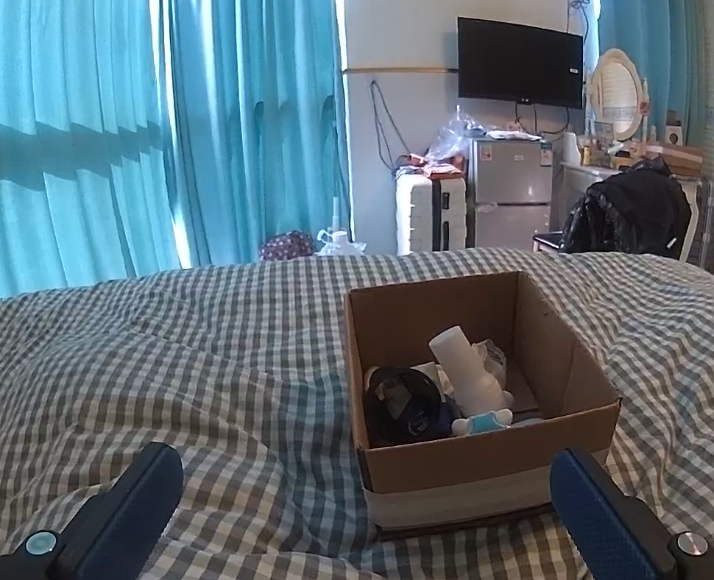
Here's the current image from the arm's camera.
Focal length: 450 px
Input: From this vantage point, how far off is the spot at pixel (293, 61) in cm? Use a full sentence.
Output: In this image, the depth of the spot at pixel (293, 61) is roughly 219 centimeters.
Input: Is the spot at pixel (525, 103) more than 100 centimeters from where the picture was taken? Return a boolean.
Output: True
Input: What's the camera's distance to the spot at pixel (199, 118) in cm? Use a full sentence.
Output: In this image, the depth of the spot at pixel (199, 118) is roughly 220 centimeters.
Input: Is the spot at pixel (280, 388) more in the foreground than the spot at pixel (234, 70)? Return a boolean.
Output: True
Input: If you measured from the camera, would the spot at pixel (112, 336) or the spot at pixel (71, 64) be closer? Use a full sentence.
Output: Comparing how far the spot at pixel (112, 336) and the spot at pixel (71, 64) are from the camera, the nearer is the spot at pixel (112, 336).
